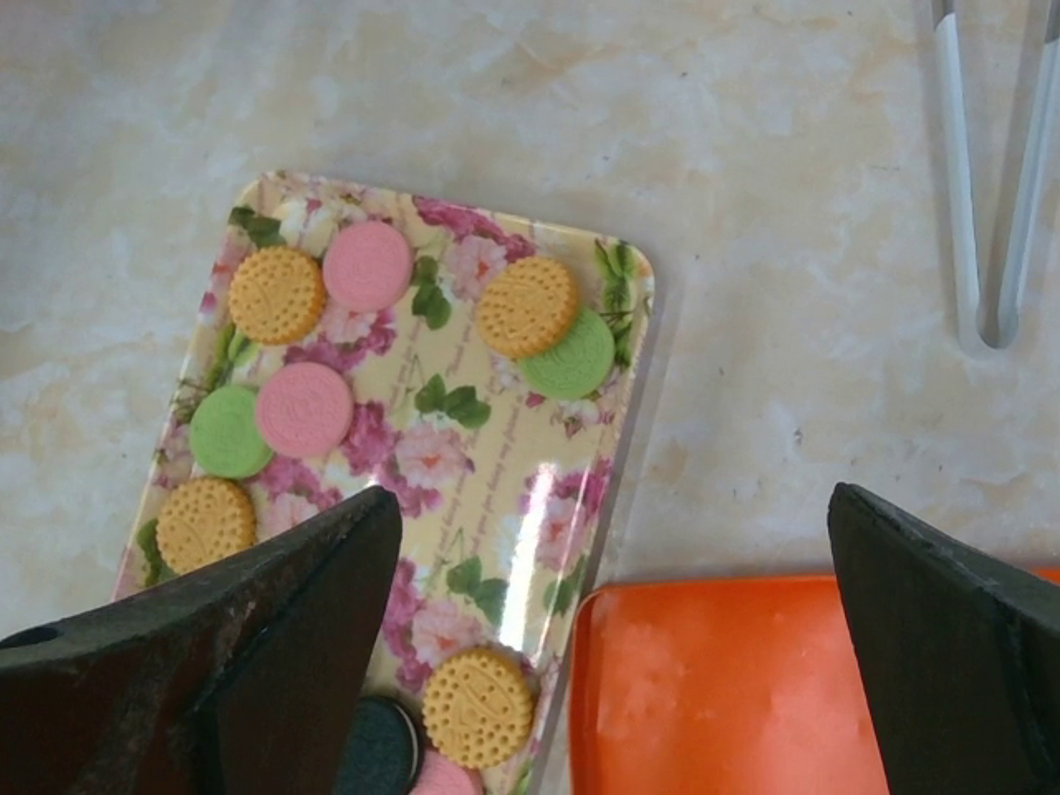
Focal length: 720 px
**Question:** Supposing the image were spun a quarter turn four times, would the orange cookie @ <527, 307> lie to the right or left of the pink cookie @ <366, 272>?
**Answer:** Right

**Question:** Which way, right or left, should the view swing so the shot moves off the pink cookie @ <366, 272> and onto the orange cookie @ <527, 307>?
**Answer:** Right

